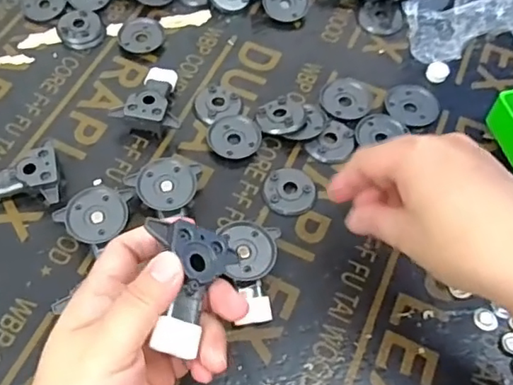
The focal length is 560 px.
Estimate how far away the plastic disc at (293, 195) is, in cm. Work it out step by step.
Opposite edges: (262, 192), (316, 192)
Actual size ≈ 4.2 cm
Size in pixels = 316 − 262 = 54 px
Depth = focal length × actual size / size in pixels = 560 × 4.2 / 54 = 43.6 cm
